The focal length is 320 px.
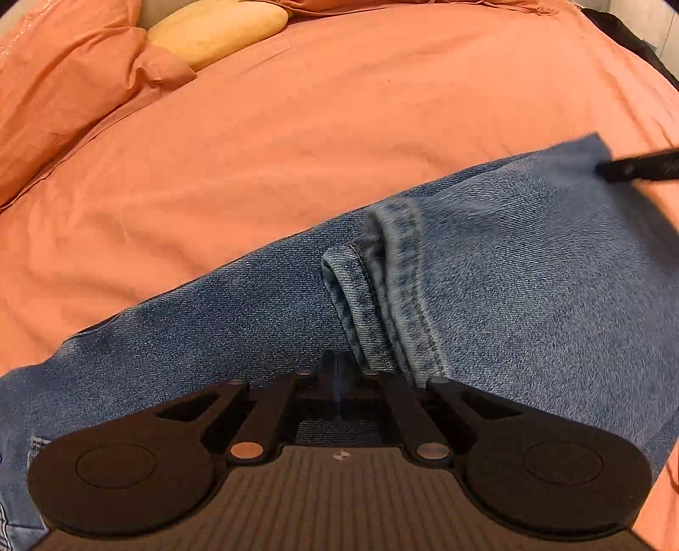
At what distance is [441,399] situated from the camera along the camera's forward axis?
0.08 meters

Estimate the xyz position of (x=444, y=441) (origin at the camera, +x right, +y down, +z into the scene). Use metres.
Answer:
(0.023, 0.036, 0.063)

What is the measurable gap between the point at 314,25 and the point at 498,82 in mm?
281

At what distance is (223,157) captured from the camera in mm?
232

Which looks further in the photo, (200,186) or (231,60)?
(231,60)

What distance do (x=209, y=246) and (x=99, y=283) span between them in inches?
4.32

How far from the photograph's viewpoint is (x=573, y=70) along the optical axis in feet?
0.88

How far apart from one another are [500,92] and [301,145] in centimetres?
20.2

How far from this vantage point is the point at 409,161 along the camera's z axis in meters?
0.21

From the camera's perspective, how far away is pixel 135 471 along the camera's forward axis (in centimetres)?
4.5

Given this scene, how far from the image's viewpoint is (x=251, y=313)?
0.487 feet

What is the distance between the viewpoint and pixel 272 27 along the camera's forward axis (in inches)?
13.37

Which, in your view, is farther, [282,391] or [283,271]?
[283,271]

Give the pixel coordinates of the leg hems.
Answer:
[382,280]

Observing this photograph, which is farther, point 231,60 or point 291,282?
point 231,60

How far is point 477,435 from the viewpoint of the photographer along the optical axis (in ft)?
0.20

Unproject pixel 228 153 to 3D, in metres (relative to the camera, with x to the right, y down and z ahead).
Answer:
(-0.096, -0.106, 0.232)

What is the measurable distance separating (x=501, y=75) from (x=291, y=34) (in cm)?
28.7
